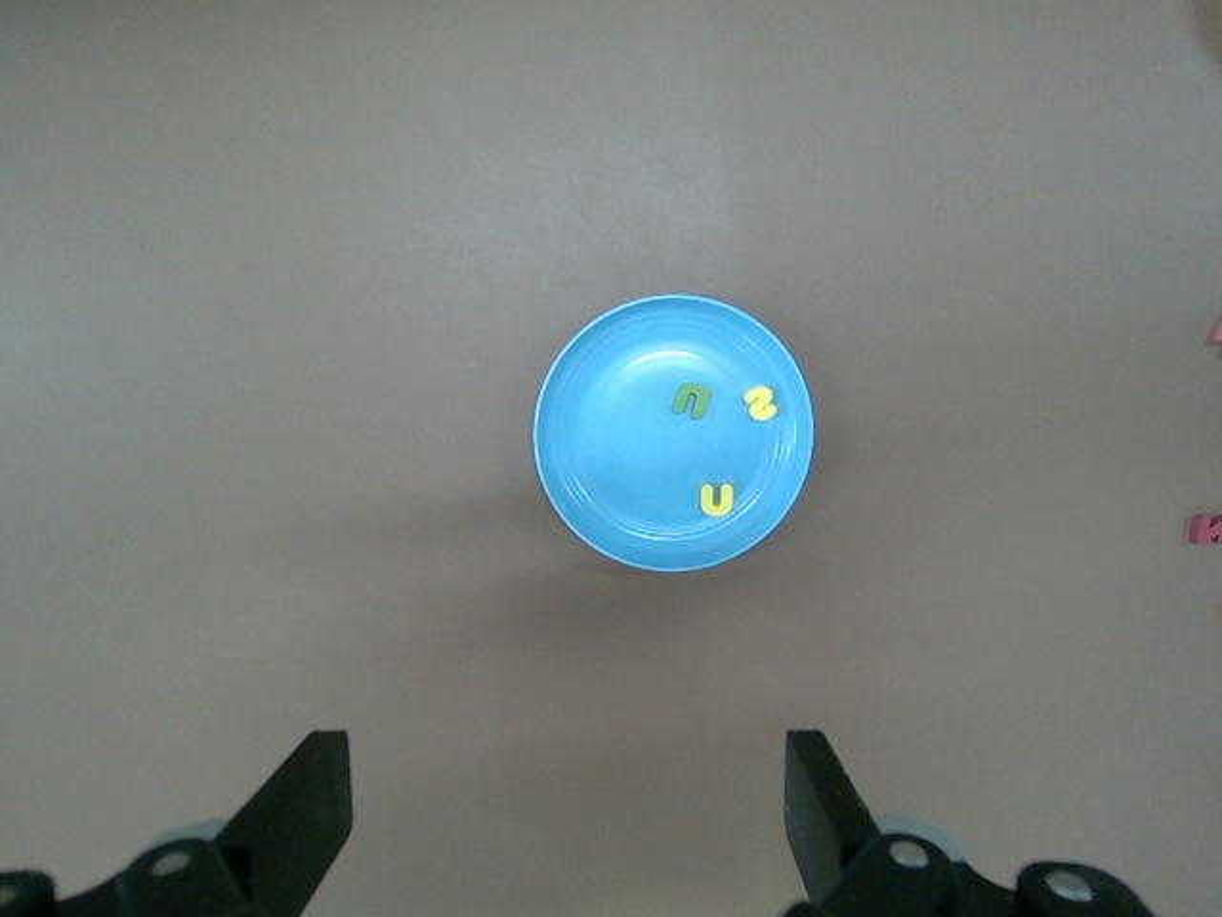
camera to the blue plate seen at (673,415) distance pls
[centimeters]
54
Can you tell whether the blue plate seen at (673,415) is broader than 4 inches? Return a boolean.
True
